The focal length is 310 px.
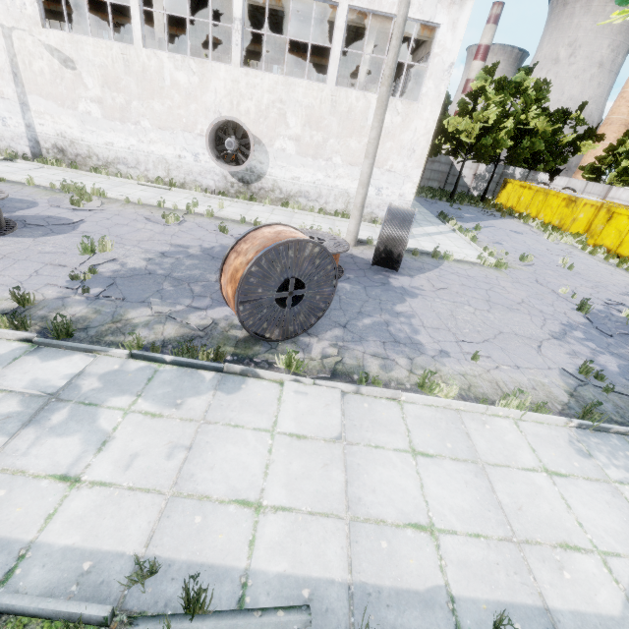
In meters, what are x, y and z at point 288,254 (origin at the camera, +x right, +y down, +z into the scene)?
(-0.44, -1.01, 5.28)

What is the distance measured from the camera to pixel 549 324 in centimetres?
906

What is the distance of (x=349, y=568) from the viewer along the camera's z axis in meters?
3.15

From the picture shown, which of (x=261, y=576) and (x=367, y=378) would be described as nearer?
(x=261, y=576)

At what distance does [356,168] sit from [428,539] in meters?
15.0

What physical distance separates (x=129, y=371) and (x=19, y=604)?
2.85m

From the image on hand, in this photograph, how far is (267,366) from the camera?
5.54 metres

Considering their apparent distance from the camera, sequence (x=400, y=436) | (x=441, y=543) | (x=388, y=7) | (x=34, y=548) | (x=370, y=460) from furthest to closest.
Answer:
(x=388, y=7) → (x=400, y=436) → (x=370, y=460) → (x=441, y=543) → (x=34, y=548)

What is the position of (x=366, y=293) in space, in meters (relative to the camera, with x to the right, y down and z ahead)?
(1.45, -0.59, 8.83)

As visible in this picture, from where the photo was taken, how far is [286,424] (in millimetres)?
4520

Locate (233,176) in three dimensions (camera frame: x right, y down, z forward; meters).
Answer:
(-4.00, -6.81, 15.52)

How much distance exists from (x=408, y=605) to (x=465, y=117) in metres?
34.0

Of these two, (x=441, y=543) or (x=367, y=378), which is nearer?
(x=441, y=543)

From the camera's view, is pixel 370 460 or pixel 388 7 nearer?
pixel 370 460

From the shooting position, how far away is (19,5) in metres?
12.7

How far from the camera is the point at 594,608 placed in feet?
10.5

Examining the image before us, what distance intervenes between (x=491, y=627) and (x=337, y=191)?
1562 centimetres

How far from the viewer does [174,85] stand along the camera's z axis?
13.8 meters

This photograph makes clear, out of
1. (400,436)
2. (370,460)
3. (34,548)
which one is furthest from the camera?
(400,436)

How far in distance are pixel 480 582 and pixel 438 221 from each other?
19727mm

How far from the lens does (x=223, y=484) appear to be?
366 centimetres

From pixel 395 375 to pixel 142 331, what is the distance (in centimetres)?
476

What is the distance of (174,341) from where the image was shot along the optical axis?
5.69 metres
